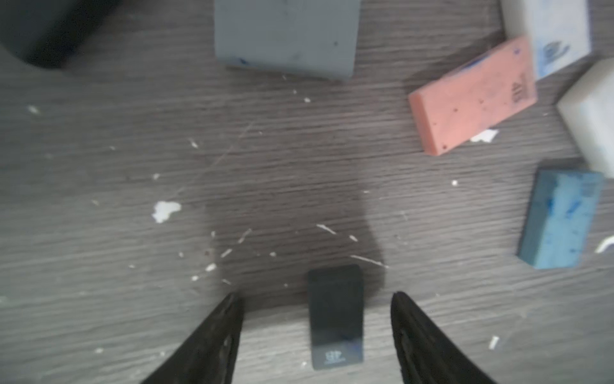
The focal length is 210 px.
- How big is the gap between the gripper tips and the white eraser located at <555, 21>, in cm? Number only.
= 14.1
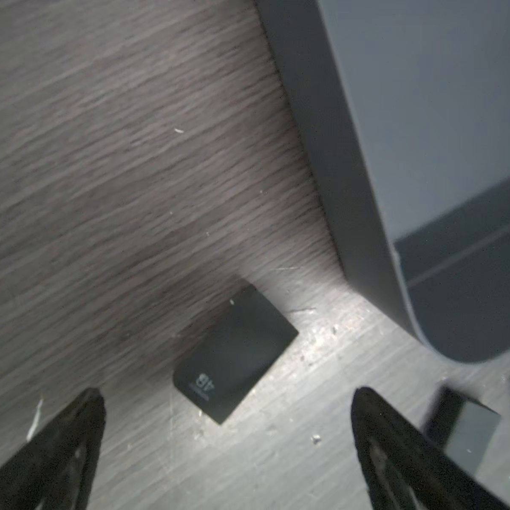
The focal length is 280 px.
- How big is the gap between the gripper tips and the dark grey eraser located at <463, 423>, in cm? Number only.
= 12.0
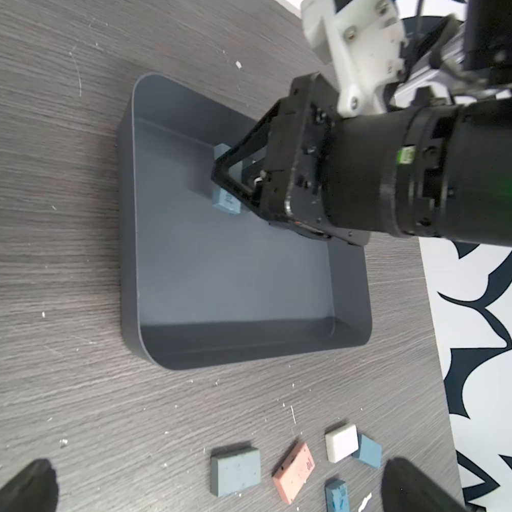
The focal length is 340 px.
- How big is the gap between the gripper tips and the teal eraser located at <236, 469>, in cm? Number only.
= 19.0
